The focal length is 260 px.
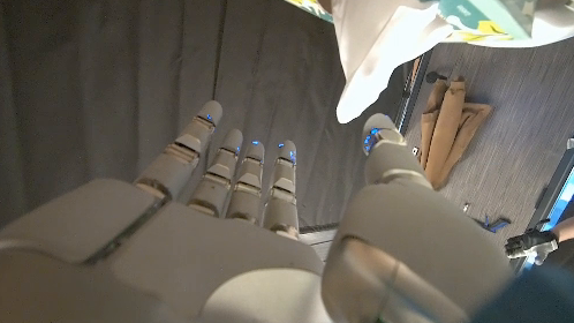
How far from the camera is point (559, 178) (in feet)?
5.552

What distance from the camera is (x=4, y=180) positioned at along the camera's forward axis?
50.1 centimetres

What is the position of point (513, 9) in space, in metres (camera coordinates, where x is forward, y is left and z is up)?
(0.122, -0.106, 0.066)

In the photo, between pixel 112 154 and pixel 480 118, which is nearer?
pixel 112 154

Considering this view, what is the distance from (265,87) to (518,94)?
1.843 meters

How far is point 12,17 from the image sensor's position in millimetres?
438

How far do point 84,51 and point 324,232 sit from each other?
0.922 m

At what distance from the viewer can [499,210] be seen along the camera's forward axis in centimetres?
190.9

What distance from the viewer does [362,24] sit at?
13.3 centimetres

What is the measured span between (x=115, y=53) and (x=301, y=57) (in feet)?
1.531

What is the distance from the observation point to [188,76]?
615 millimetres

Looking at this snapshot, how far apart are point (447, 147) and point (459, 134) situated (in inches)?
4.33

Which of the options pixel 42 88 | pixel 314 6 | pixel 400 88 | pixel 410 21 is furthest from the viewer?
pixel 400 88

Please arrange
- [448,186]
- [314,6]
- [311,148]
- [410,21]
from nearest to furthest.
[410,21] → [314,6] → [311,148] → [448,186]

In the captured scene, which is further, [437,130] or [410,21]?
[437,130]

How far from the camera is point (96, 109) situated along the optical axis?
54.1cm

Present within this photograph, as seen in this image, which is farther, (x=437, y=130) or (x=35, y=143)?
(x=437, y=130)

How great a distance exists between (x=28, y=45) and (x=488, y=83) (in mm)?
2273

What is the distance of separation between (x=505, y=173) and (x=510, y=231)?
403 mm

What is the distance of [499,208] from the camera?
190.6 cm

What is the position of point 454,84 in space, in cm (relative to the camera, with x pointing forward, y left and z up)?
(181.1, -116.9, 49.6)

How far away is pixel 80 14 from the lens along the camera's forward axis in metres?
0.481

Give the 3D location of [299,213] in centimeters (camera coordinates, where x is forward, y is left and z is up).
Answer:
(96.3, -4.5, -18.0)
